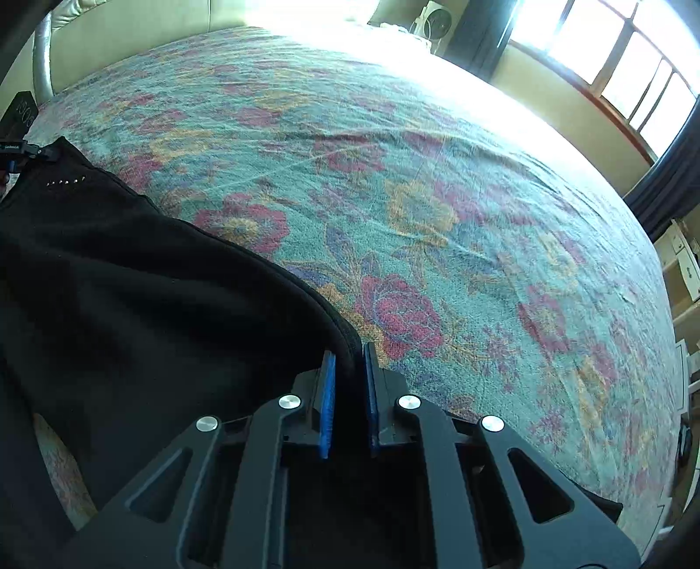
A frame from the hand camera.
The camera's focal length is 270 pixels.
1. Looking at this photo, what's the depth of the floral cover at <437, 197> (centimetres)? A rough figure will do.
From the lens, the floral cover at <437, 197> is about 24 centimeters away.
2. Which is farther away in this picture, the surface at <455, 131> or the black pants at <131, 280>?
Comparing the black pants at <131, 280> and the surface at <455, 131>, the more distant object is the surface at <455, 131>.
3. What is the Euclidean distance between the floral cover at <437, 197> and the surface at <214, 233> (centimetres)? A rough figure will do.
The floral cover at <437, 197> and the surface at <214, 233> sit about 20 centimeters from each other.
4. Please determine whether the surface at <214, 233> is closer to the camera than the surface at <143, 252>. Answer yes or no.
no
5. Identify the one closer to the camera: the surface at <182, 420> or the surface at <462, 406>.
Of the surface at <182, 420> and the surface at <462, 406>, the one in front from the camera's view is the surface at <182, 420>.
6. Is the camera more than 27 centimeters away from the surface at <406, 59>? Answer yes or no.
yes
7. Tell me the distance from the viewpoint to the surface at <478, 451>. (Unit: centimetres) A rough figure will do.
The range from the camera to the surface at <478, 451> is 6 centimeters.
